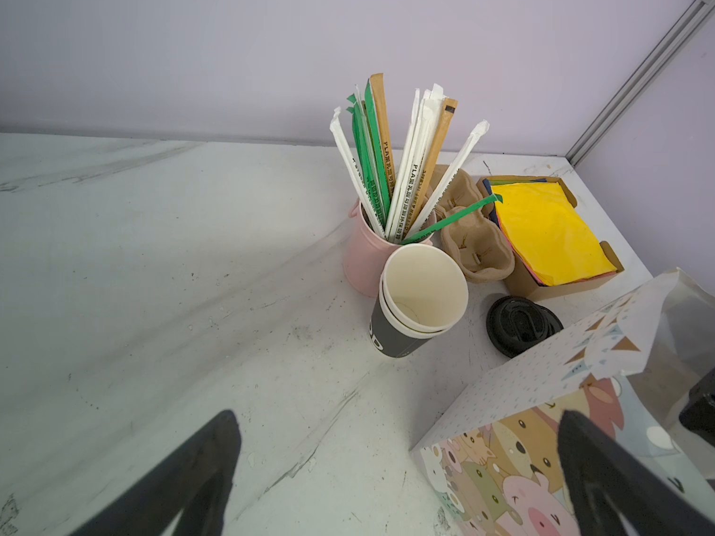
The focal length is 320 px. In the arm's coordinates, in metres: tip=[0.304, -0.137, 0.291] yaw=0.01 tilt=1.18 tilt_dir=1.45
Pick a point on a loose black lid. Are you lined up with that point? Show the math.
Loose black lid: pixel (522, 325)
Spot straight below the gripper: (315, 497)
Error right in the image ~ 0.250 m
Error up in the image ~ 0.185 m
Image right, in the arm's axes = (cos(yaw), sin(yaw)) = (cos(0.01), sin(0.01)) = (1.000, 0.010)
Image up, in the arm's axes = (-sin(yaw), cos(yaw)) = (-0.010, 1.000)
Move = error right * image right + error up * image up = 0.250 * (1.000, 0.010) + 0.185 * (-0.010, 1.000) = (0.248, 0.188) m
New position = tip + move = (0.304, -0.137) + (0.248, 0.188) = (0.552, 0.051) m
Distance to move = sqrt(0.248**2 + 0.188**2) = 0.311 m
Lined up (within 0.02 m)? 0.311 >= 0.02, so no
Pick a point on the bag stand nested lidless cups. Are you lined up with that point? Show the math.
Bag stand nested lidless cups: pixel (419, 298)
Spot straight below the gripper: (315, 497)
Error right in the image ~ 0.085 m
Error up in the image ~ 0.178 m
Image right, in the arm's axes = (cos(yaw), sin(yaw)) = (cos(0.01), sin(0.01)) = (1.000, 0.010)
Image up, in the arm's axes = (-sin(yaw), cos(yaw)) = (-0.010, 1.000)
Move = error right * image right + error up * image up = 0.085 * (1.000, 0.010) + 0.178 * (-0.010, 1.000) = (0.083, 0.179) m
New position = tip + move = (0.304, -0.137) + (0.083, 0.179) = (0.387, 0.042) m
Distance to move = sqrt(0.083**2 + 0.179**2) = 0.197 m
Lined up (within 0.02 m)? 0.197 >= 0.02, so no
